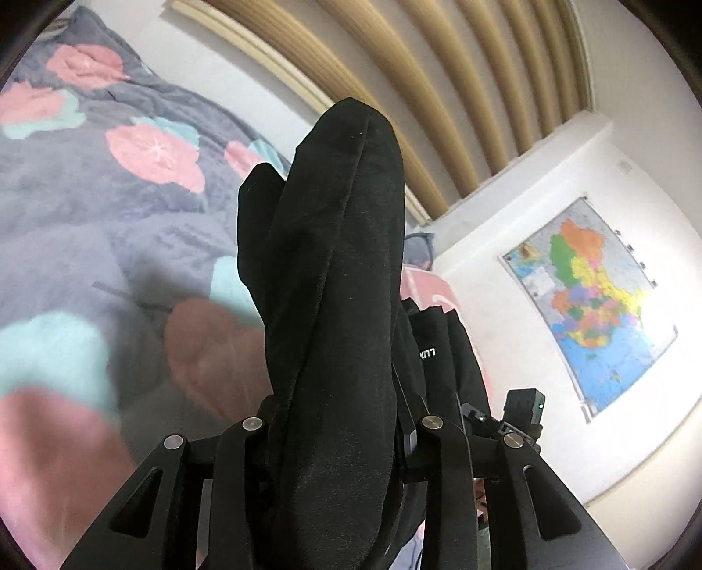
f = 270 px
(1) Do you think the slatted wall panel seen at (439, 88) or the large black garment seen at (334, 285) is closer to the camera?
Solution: In the depth comparison of the slatted wall panel seen at (439, 88) and the large black garment seen at (334, 285), the closer one is the large black garment.
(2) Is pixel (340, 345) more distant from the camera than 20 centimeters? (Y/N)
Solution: N
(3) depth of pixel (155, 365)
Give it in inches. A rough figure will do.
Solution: Seen from the camera, pixel (155, 365) lies at a depth of 8 inches.
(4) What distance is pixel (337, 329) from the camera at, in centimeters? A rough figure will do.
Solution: Pixel (337, 329) has a depth from the camera of 8 centimeters.
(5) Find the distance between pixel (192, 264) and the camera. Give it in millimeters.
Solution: Pixel (192, 264) is at a depth of 332 millimeters.
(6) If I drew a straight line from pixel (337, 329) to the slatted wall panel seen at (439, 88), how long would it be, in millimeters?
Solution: distance from pixel (337, 329) to the slatted wall panel seen at (439, 88) is roughly 1006 millimeters
